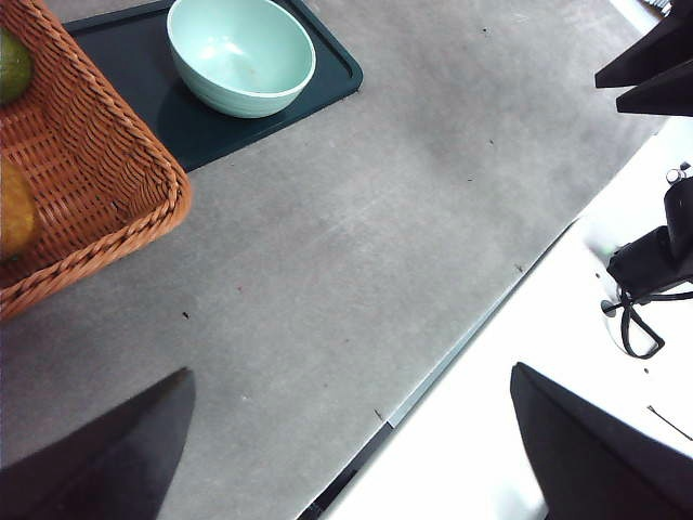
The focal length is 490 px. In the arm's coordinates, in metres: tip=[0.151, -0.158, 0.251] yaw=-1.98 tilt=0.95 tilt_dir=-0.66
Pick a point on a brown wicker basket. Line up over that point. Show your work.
Brown wicker basket: pixel (112, 190)
Where the gripper would land: (238, 491)
Gap right in the image ≈ -0.116 m
Gap up in the image ≈ 0.189 m
Image right, in the arm's axes = (cos(yaw), sin(yaw)) = (cos(-1.98), sin(-1.98)) = (-0.398, -0.917)
Image up, in the arm's axes = (-sin(yaw), cos(yaw)) = (0.917, -0.398)
Move = gap right × image right + gap up × image up = -0.116 × (-0.398, -0.917) + 0.189 × (0.917, -0.398) = (0.219, 0.031) m
Goal = tip + move = (0.151, -0.158) + (0.219, 0.031) = (0.370, -0.127) m
Length of the move = √(0.219² + 0.031²) = 0.221 m
Lined up before moving (within 0.02 m)? 0.221 ≥ 0.02, so no
